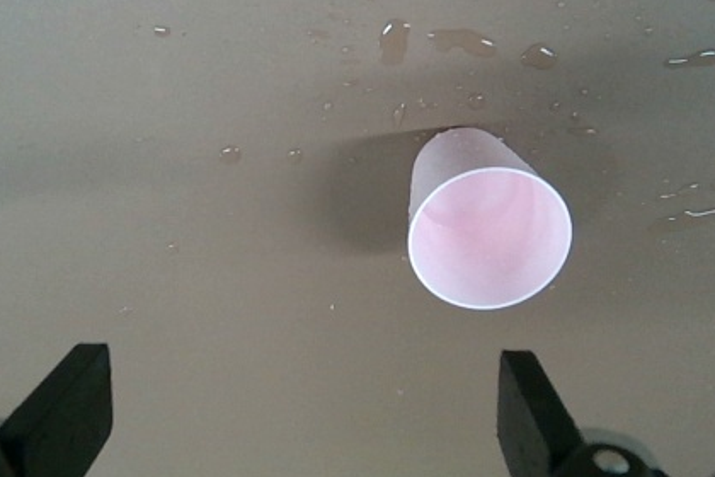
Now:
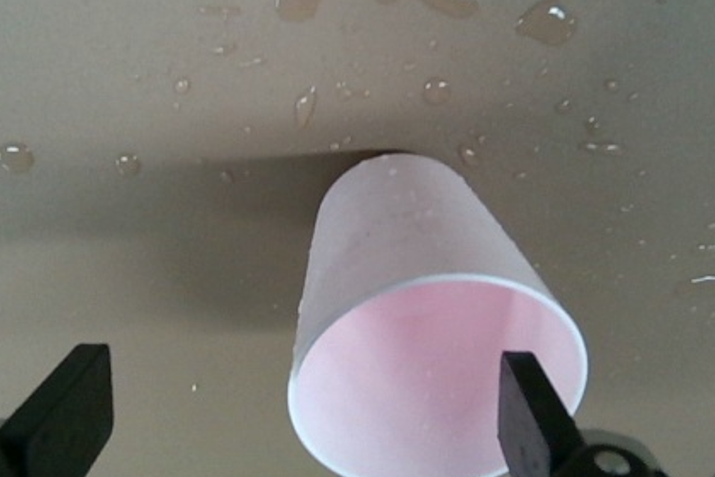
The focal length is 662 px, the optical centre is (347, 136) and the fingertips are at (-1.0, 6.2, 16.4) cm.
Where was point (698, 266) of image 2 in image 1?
[662, 210]
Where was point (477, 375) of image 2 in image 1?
[514, 253]
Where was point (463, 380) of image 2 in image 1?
[507, 257]
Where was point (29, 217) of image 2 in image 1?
[236, 191]
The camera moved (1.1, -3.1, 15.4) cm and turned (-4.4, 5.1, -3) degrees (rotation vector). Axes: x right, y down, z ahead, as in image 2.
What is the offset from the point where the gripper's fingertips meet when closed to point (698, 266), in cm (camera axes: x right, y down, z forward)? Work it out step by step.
Same point in image 1: (662, 210)
Lens distortion: small
With the camera's turn undone = (662, 210) rotated by (4.4, -5.1, 3) degrees = (588, 171)
Disparity in x = 588 - 698 = -110 px
Pixels from centre = 588 - 347 = 241 px
Depth = (focal length × move right - pixels from centre × move ahead) / disparity = (662 × 1.1 - 241 × 15.4) / (-110) = (728.2 - 3711.4) / (-110) = -2983.2 / (-110) = 27.1 cm
Right of the camera ≈ 14.5 cm
Down from the camera ≈ 5.4 cm
From the fingertips = (right, down, depth) - fingertips = (14.5, 5.4, 27.1) - (-1.0, 6.2, 16.4) = (15.5, -0.8, 10.7) cm
Between the fingers? no
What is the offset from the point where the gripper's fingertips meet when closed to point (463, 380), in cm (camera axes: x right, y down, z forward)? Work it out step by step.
Same point in image 1: (507, 257)
Lens distortion: small
With the camera's turn undone = (507, 257) rotated by (4.4, -5.1, 3) degrees = (439, 210)
Disparity in y = 210 - 380 = -170 px
Pixels from centre = 210 - 136 = 74 px
Depth = (focal length × move down - pixels from centre × move ahead) / disparity = (662 × (-3.1) - 74 × 15.4) / (-170) = (-2052.2 - 1139.6) / (-170) = -3191.8 / (-170) = 18.8 cm
Right of the camera = (x - centre x) × depth / focal length = (463 - 347) × 18.8 / 662 = 3.3 cm
Down from the camera = (y - centre y) × depth / focal length = (380 - 136) × 18.8 / 662 = 6.9 cm
From the fingertips = (right, down, depth) - fingertips = (3.3, 6.9, 18.8) - (-1.0, 6.2, 16.4) = (4.3, 0.7, 2.4) cm
Between the fingers? no
